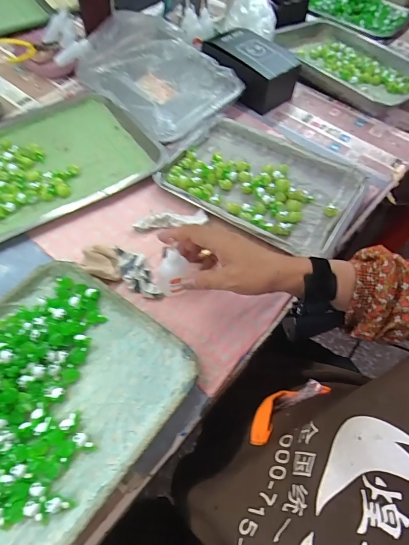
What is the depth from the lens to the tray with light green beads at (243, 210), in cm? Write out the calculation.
Edges: (178, 153), (343, 235)
Physical size parallel to the image plane ≈ 29.8 cm
Apparent size = √((343 − 178)² + (235 − 153)²) = 184 px
Focal length ≈ 360 px
Depth = focal length × physical size / apparent size = 360 × 29.8 / 184 = 58.3 cm
